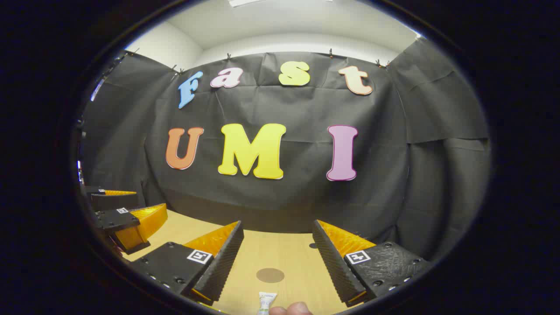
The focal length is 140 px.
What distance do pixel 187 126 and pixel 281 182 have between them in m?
0.691

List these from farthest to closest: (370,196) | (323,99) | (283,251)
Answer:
(323,99) → (370,196) → (283,251)

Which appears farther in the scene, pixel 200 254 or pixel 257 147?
pixel 257 147

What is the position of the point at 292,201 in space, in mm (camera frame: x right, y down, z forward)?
(58, 220, 652)

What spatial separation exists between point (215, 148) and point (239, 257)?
61.3 centimetres

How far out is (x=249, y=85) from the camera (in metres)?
0.735

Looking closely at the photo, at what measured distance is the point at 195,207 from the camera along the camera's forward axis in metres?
0.646

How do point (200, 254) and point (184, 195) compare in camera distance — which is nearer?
point (200, 254)

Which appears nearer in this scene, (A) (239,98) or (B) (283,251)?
(B) (283,251)

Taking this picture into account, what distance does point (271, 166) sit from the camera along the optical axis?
0.679m

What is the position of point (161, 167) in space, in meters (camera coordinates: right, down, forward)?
(-0.807, 0.044, 0.683)

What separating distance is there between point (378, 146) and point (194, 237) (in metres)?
1.061

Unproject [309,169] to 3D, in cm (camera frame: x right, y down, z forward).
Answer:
(13.7, 4.3, 65.7)

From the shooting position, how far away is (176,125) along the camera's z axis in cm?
72.0

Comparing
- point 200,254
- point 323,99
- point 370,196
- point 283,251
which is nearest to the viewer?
point 200,254

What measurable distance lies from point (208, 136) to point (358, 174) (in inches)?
33.44

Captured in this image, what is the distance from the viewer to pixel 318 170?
651 millimetres

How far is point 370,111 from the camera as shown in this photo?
632 millimetres

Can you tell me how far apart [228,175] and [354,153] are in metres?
0.651

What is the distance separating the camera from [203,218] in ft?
2.115

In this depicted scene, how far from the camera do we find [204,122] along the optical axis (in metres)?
0.714

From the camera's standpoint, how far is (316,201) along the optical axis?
2.119 feet

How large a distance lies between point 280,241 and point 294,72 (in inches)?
42.62
